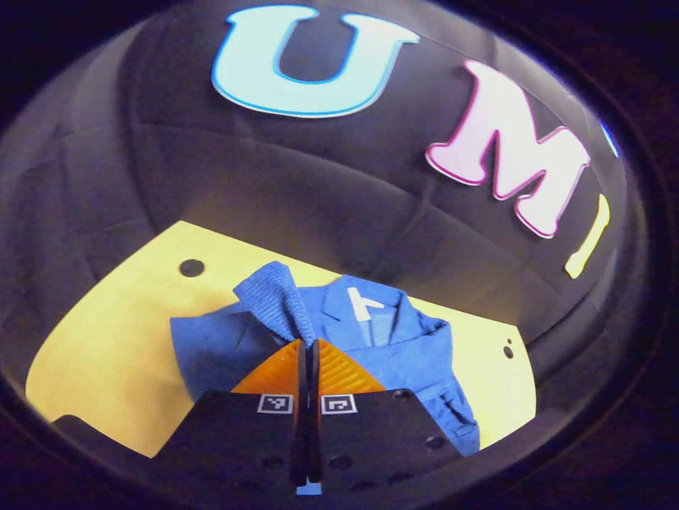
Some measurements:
From this vantage point, how far off is the spot at column 198, row 311? -> In this image, the depth of the spot at column 198, row 311 is roughly 30.8 cm.
From this vantage point, how far off is the spot at column 332, row 204? -> In this image, the depth of the spot at column 332, row 204 is roughly 41.6 cm.
From this vantage point, how far off is the spot at column 216, row 302? -> In this image, the depth of the spot at column 216, row 302 is roughly 33.9 cm.
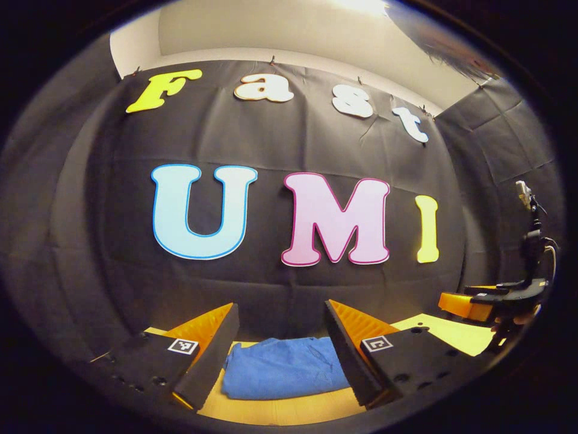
From this vantage point, how far off is the spot at column 298, row 276? -> In this image, the depth of the spot at column 298, row 276 is roughly 52.6 cm.
From this vantage point, how far off is the spot at column 256, row 193? -> In this image, the depth of the spot at column 256, row 193 is roughly 53.2 cm.
From this vantage point, how far off is the spot at column 290, row 241? -> In this image, the depth of the spot at column 290, row 241 is roughly 53.4 cm.
